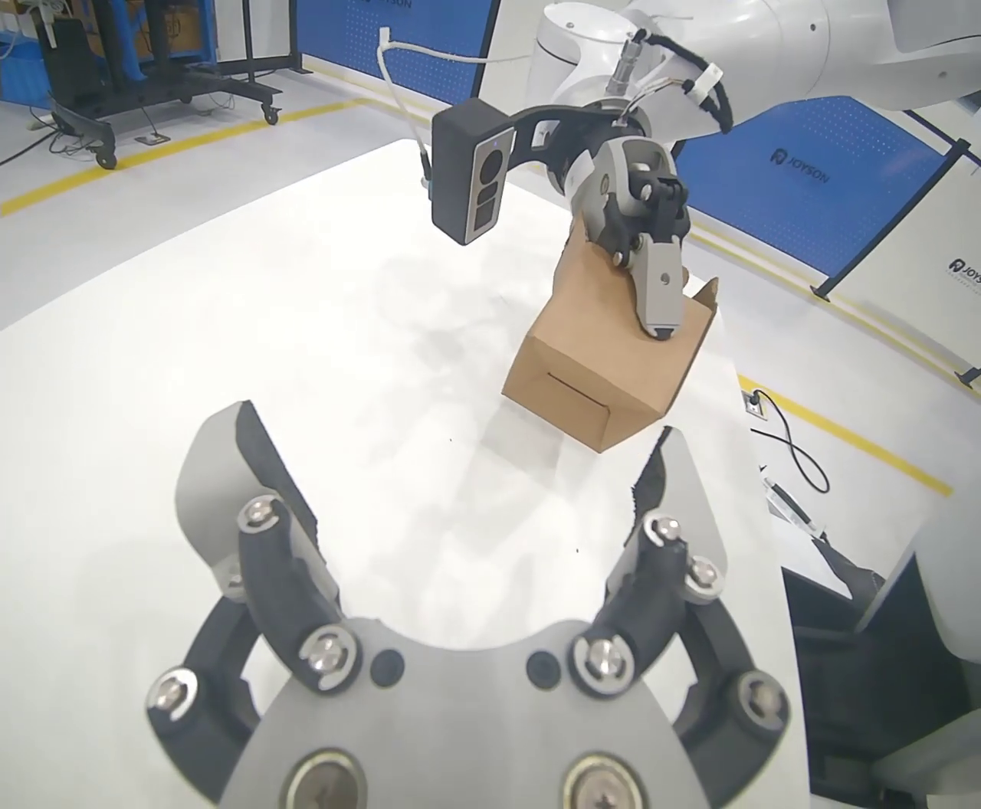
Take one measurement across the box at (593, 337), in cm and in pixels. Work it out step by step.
Real size ≈ 8.0 cm
Opposite edges: (540, 314), (685, 377)
Size in the image = √((685 - 540)² + (377 - 314)²) = 158 px
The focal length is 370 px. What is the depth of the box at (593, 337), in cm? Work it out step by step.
Distance from the camera = focal length · real size / size in the image = 370 · 8.0 / 158 = 18.7 cm
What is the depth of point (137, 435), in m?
0.206
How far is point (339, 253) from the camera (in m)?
0.370
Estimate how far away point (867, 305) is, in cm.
253.1
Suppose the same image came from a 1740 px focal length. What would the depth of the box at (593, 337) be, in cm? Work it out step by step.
Distance from the camera = focal length · real size / size in the image = 1740 · 8.0 / 158 = 88.1 cm
